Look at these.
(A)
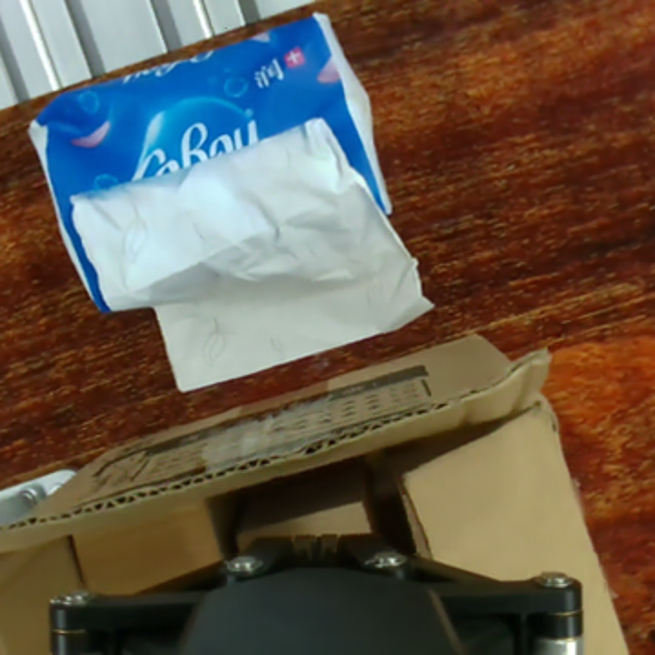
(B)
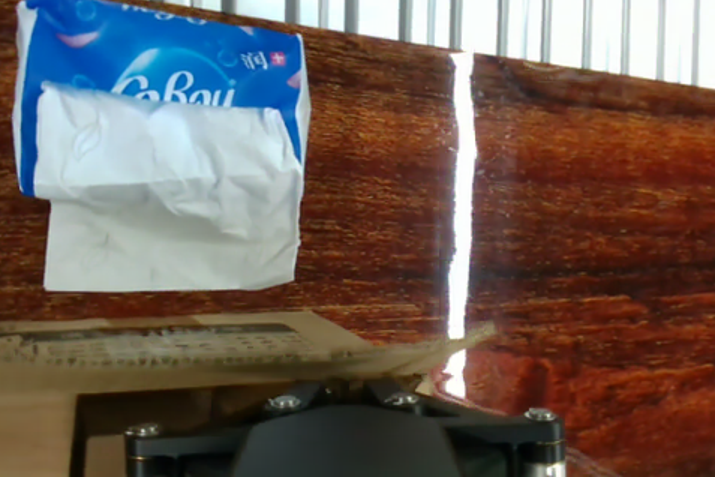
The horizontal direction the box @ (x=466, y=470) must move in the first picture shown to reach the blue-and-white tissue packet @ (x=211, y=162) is left.
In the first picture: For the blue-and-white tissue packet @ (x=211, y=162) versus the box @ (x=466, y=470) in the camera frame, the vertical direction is up.
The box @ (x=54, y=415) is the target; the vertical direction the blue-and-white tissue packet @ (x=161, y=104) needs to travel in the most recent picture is down.
